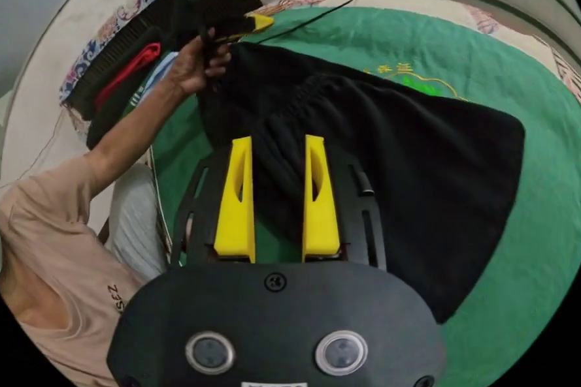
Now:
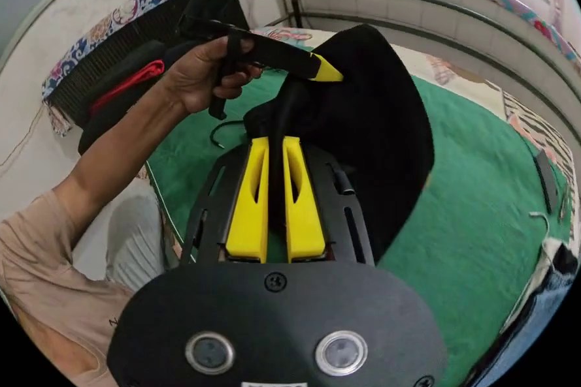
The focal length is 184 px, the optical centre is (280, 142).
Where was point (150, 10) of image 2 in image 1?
[154, 1]
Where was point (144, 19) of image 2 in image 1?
[149, 10]
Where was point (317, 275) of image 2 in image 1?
on the gripper
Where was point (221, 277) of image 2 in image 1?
on the gripper
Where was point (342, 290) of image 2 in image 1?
on the gripper
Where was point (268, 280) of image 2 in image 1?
on the gripper
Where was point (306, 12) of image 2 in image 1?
out of view
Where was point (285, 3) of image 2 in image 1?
out of view
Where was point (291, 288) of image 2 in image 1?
on the gripper
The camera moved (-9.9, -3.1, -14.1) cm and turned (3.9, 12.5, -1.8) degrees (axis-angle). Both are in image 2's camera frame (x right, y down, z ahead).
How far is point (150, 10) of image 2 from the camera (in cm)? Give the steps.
Match in image 1: (154, 1)
Lens distortion: too large to triangulate
Depth: about 74.4 cm
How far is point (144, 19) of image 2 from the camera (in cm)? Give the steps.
Match in image 1: (149, 10)
Lens distortion: too large to triangulate
Depth: about 74.6 cm
